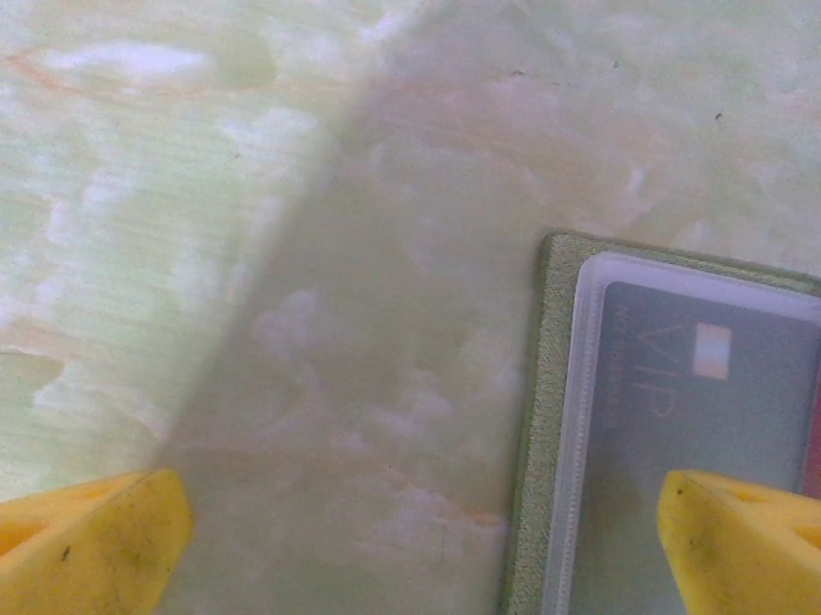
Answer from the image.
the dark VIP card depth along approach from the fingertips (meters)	0.02
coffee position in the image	no coffee visible
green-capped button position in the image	not visible
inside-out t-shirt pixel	not in this picture
